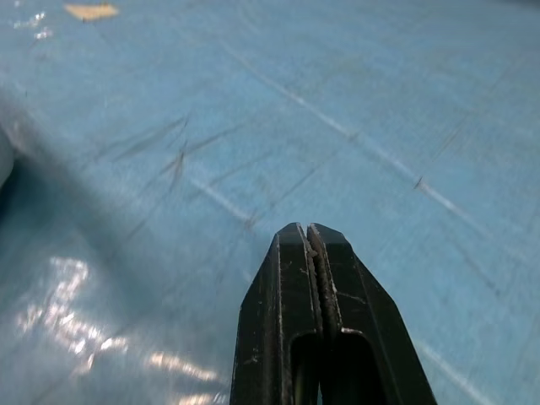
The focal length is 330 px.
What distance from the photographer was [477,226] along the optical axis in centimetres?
13.6

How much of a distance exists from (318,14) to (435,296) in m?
0.234

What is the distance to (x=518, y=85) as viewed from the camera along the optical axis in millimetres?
215

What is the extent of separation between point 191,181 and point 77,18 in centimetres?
17.2

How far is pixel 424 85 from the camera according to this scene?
0.204 metres

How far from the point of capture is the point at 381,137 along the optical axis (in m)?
0.167

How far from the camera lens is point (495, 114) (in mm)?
192

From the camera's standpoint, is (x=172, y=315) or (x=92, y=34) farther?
(x=92, y=34)

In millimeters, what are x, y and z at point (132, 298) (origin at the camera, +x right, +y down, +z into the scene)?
(-41, 30, 104)

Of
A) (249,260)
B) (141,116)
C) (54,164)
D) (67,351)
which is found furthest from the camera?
(141,116)

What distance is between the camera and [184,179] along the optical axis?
137mm

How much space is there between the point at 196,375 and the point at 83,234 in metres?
0.063

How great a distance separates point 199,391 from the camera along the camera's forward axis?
0.089m

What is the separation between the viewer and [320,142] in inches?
6.32

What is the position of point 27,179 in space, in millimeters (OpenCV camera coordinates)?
(-93, -9, 129)

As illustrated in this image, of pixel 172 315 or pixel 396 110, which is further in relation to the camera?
pixel 396 110

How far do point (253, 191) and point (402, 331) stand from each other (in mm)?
86

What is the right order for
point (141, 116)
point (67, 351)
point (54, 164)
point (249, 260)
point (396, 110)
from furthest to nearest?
point (396, 110)
point (141, 116)
point (54, 164)
point (249, 260)
point (67, 351)

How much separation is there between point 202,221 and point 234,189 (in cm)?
2.0

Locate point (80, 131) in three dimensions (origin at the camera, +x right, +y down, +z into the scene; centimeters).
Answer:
(-8.3, -3.3, 15.0)

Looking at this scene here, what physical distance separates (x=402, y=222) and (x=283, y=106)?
0.086 metres

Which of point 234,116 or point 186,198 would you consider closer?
point 186,198

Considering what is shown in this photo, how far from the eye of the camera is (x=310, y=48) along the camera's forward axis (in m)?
0.222
